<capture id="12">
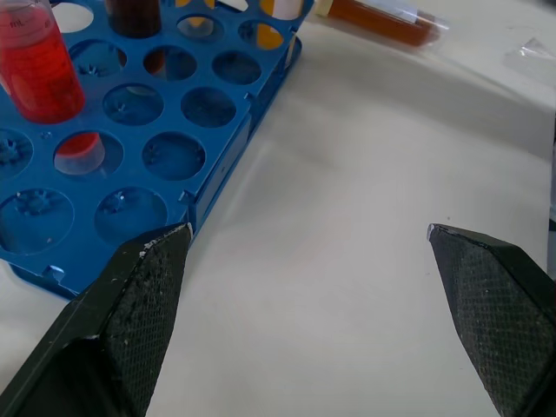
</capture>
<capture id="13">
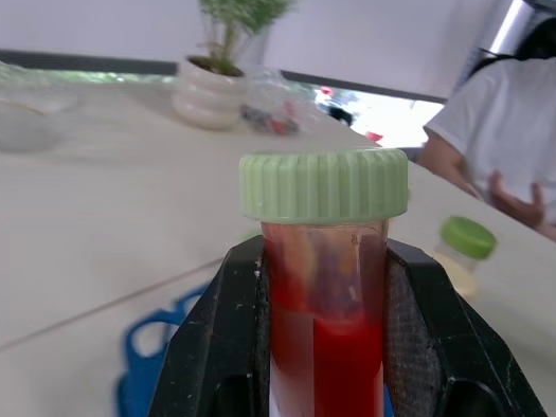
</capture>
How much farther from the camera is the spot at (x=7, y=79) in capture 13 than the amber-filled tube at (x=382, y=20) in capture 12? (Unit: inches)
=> 5.7
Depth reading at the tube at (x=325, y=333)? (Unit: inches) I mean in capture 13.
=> 3.2
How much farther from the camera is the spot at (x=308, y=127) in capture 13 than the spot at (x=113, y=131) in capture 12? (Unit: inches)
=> 23.6
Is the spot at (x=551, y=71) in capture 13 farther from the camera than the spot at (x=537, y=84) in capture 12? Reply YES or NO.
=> YES
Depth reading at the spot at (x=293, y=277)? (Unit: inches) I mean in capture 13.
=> 3.2
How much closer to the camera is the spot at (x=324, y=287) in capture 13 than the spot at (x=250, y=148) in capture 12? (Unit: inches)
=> 5.8
